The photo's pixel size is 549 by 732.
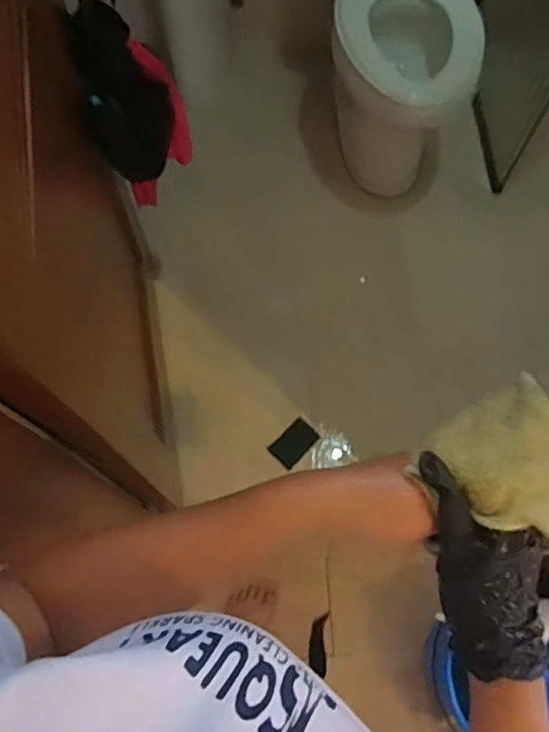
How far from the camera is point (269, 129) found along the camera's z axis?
1.54 metres

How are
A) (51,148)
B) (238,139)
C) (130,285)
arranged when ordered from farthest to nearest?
(238,139), (130,285), (51,148)

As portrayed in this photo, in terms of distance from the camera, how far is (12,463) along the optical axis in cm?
52.7

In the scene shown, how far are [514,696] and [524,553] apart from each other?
0.272 feet

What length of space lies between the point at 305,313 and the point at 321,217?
0.890 feet

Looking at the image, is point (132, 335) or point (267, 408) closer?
point (132, 335)

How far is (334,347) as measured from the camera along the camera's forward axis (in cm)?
163.9

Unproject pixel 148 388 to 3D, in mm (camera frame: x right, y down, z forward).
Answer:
(-250, 44, 1175)

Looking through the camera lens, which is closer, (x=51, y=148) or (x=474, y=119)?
(x=51, y=148)

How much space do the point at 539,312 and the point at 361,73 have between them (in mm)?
760

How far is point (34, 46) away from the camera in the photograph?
28.78 inches

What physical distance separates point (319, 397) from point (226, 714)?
141.0 cm

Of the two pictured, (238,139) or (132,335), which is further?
(238,139)

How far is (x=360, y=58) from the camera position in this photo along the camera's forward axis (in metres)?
1.38

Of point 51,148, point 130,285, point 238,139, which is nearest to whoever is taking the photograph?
point 51,148

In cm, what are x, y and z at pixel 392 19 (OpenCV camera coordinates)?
(27.2, -79.5, 132.2)

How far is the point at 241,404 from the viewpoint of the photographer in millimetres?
1571

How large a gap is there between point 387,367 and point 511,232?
1.619 feet

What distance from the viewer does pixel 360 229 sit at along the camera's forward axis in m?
1.63

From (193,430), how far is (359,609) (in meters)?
0.59

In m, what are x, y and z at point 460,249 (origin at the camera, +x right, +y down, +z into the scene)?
(0.517, -0.325, 1.598)

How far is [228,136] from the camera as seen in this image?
149.4 cm

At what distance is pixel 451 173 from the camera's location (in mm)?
1560
